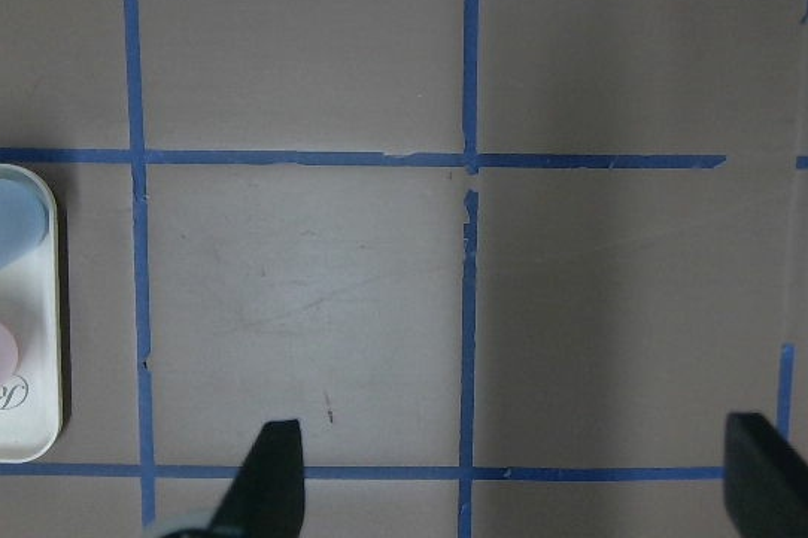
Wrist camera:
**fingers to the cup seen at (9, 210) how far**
Around 16.9 inches to the cup seen at (9, 210).

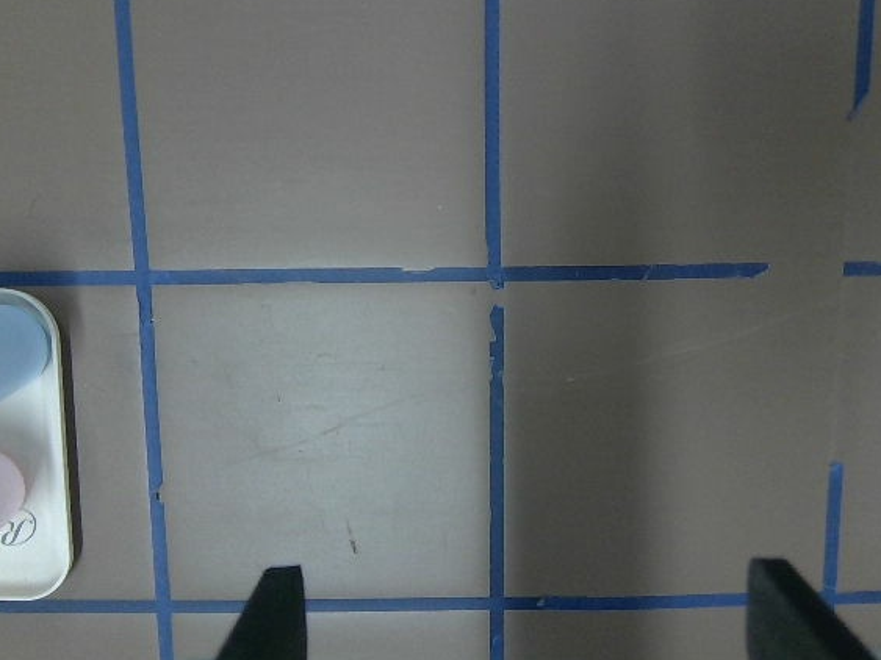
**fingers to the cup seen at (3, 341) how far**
Around 16.3 inches to the cup seen at (3, 341).

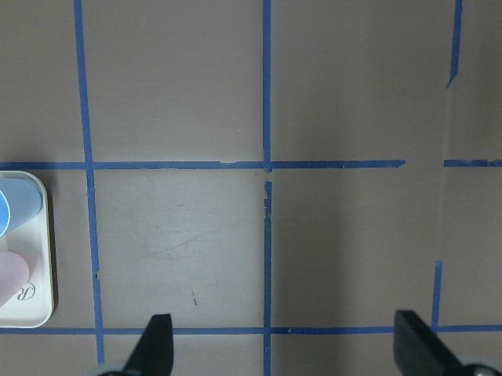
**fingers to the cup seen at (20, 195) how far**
Around 16.4 inches to the cup seen at (20, 195).

